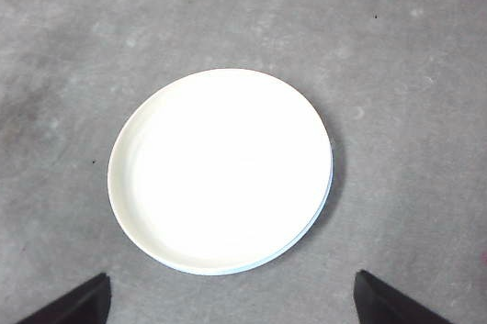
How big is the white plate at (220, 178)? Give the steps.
Physical size: about 20.3 cm
Edges: (142, 249), (299, 93)
Apparent size = sqrt((299 - 142)^2 + (249 - 93)^2) = 221 px
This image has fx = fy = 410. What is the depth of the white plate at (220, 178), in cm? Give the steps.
Depth = focal length * physical size / apparent size = 410 * 20.3 / 221 = 37.7 cm
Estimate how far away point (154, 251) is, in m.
0.358
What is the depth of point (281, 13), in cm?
48.4
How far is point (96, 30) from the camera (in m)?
0.540
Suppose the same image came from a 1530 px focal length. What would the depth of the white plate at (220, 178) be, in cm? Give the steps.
Depth = focal length * physical size / apparent size = 1530 * 20.3 / 221 = 140.5 cm
